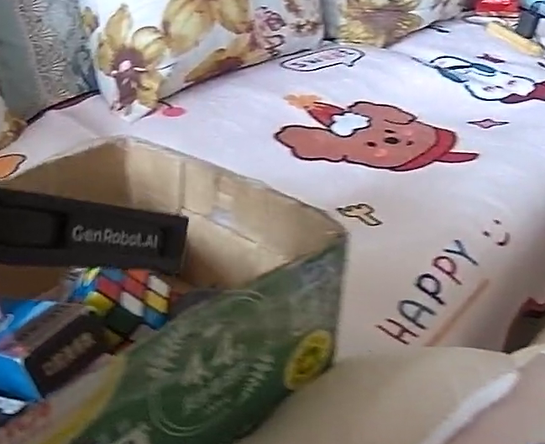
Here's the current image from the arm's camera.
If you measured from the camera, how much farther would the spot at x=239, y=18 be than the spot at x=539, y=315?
244 mm
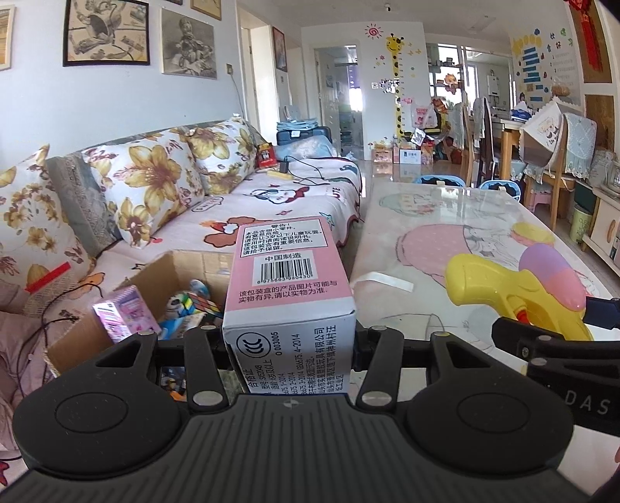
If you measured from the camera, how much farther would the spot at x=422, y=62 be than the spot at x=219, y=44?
1367 mm
